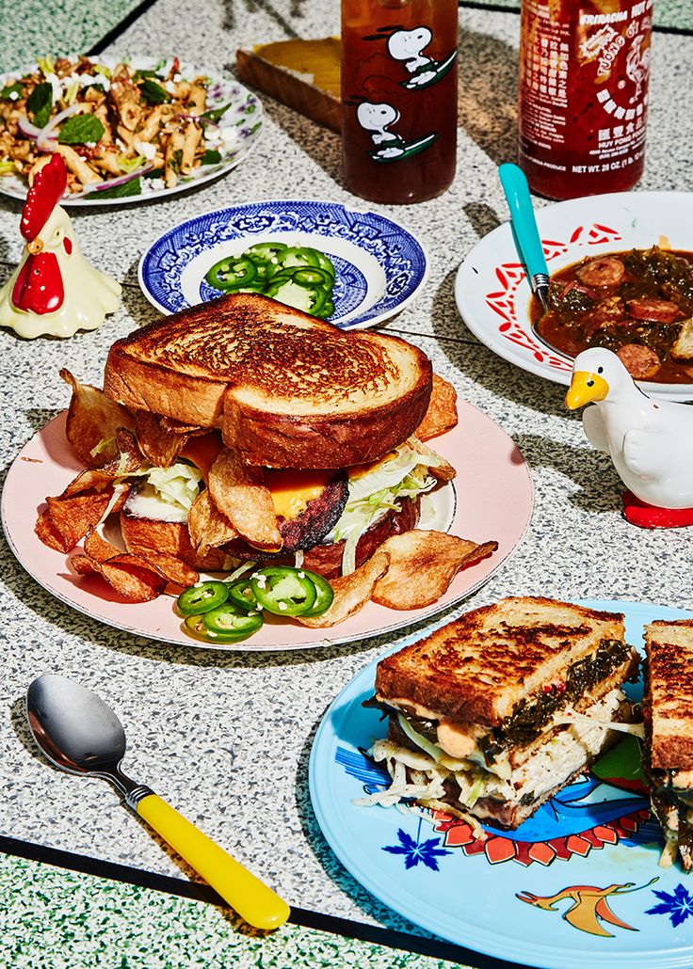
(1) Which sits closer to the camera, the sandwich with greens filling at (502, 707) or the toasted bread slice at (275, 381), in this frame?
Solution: The sandwich with greens filling.
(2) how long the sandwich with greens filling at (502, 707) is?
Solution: 11.0 cm.
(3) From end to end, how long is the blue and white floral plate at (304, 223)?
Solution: 15.5 cm.
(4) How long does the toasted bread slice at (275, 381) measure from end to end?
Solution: 13.7 cm.
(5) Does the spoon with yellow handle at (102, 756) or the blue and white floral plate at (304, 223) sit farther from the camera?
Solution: The blue and white floral plate.
